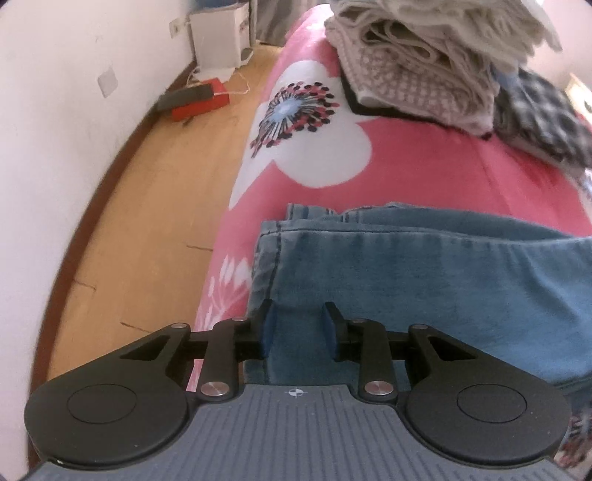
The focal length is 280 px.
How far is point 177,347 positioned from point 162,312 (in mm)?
652

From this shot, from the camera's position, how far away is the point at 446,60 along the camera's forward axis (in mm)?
214

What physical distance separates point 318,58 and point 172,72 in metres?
0.972

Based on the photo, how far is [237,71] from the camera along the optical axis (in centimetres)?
116.7

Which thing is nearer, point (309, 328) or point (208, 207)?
point (309, 328)

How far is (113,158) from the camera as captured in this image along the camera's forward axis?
2.558 feet

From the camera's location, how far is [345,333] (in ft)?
0.314

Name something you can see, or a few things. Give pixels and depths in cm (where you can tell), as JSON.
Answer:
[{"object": "red box", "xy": [200, 104], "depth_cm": 95.1}, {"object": "pink flowered bedspread", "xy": [407, 163], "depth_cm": 25.0}, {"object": "dark plaid garment", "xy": [544, 111]}]

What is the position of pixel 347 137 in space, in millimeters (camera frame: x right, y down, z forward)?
(50, -106, 265)

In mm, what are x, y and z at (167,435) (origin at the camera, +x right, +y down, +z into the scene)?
(-27, 40, 42)

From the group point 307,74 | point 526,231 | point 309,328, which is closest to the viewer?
point 309,328

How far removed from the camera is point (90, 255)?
0.689 m

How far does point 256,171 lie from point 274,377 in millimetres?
192

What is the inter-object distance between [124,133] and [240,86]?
0.552 metres

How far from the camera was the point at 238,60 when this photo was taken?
3.733ft

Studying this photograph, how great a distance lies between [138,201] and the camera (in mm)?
783

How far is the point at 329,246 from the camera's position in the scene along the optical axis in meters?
0.164

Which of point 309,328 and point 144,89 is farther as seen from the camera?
point 144,89
